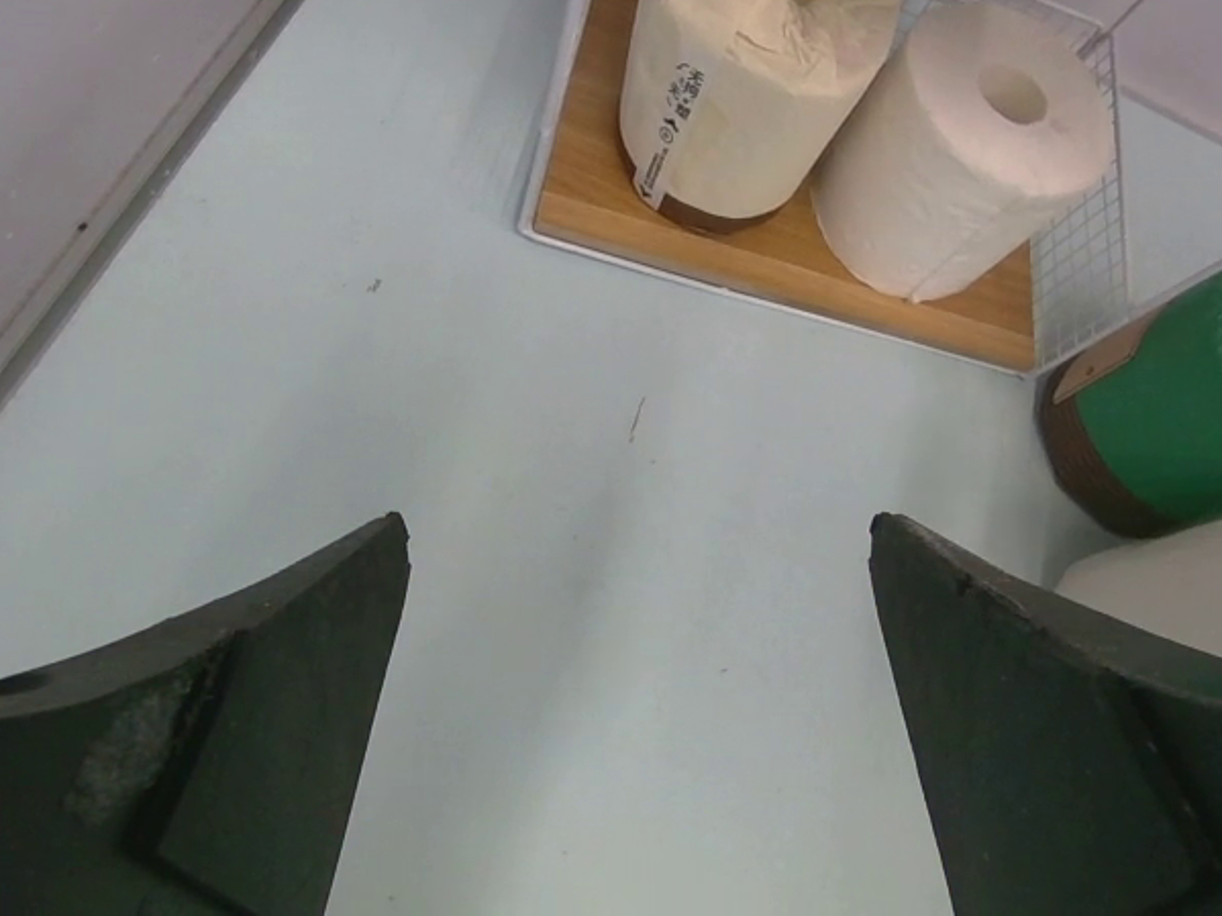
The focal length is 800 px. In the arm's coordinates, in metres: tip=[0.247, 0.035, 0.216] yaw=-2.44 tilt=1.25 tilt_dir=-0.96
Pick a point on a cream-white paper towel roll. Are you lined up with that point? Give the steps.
Cream-white paper towel roll: at (980, 131)
Where the gripper would land if lowered vertically: (523, 641)
Gap right in the image ≈ 0.180 m
Gap up in the image ≈ 0.210 m
Image right, in the arm's axes = (cos(yaw), sin(yaw)) = (cos(-2.44), sin(-2.44)) = (-0.764, -0.645)
Image up, in the arm's axes = (-sin(yaw), cos(yaw)) = (0.645, -0.764)
Move = gap right * image right + gap up * image up = 0.180 * (-0.764, -0.645) + 0.210 * (0.645, -0.764) = (-0.002, -0.277) m
Goal = tip + move = (0.247, 0.035) + (-0.002, -0.277) = (0.245, -0.242) m
Length of the move = sqrt((-0.002)^2 + (-0.277)^2) = 0.277 m
Lined up (within 0.02 m)? 0.277 >= 0.02, so no
